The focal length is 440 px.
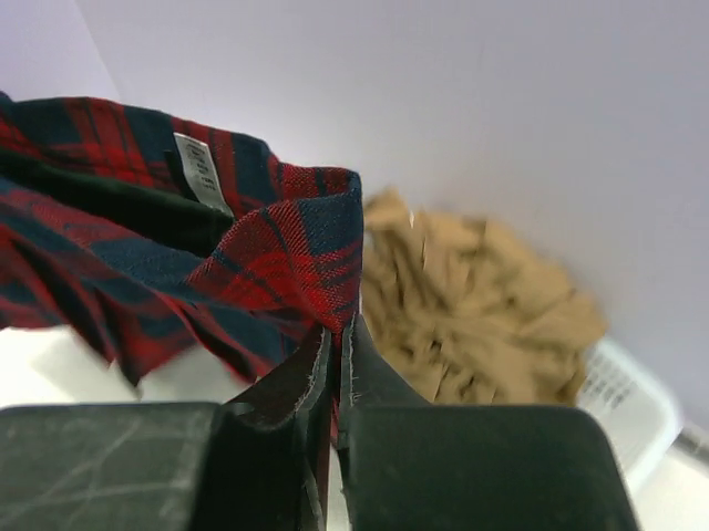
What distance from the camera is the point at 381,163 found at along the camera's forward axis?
0.564m

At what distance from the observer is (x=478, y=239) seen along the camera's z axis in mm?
545

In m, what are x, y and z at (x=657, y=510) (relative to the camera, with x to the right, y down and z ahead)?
(0.333, 0.268, 0.479)

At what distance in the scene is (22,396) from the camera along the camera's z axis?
21.20 inches

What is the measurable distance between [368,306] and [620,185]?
301mm

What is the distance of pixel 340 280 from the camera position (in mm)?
124

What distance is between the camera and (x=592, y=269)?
1.588ft

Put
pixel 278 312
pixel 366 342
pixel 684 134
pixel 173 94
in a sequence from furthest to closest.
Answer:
pixel 173 94, pixel 684 134, pixel 278 312, pixel 366 342

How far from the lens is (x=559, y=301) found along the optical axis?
49.7cm

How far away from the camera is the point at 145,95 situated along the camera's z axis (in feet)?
2.504

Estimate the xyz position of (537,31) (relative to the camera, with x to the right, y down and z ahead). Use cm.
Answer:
(14.6, -19.1, 35.0)

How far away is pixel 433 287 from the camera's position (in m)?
0.522

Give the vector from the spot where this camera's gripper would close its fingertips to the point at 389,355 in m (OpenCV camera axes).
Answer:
(0.046, 0.089, 0.398)

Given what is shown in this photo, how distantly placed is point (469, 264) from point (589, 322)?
15.2 centimetres

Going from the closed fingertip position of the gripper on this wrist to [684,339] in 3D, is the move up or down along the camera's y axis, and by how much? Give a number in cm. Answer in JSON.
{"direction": "down", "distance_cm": 5.7}

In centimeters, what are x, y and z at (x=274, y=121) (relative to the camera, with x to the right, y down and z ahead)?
(-11.7, -21.0, 62.1)

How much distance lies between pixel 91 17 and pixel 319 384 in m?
0.842

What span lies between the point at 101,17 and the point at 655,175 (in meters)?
0.781

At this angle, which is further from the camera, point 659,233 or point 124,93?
point 124,93

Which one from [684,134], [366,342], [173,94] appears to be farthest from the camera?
[173,94]

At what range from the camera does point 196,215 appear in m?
0.224

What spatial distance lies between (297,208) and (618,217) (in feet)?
1.336

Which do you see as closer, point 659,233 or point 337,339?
point 337,339

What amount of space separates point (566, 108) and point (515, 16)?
0.293 ft

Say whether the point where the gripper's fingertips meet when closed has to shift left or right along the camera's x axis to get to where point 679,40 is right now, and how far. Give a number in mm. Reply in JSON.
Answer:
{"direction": "right", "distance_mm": 230}

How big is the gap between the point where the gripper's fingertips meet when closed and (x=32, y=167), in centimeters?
19.4
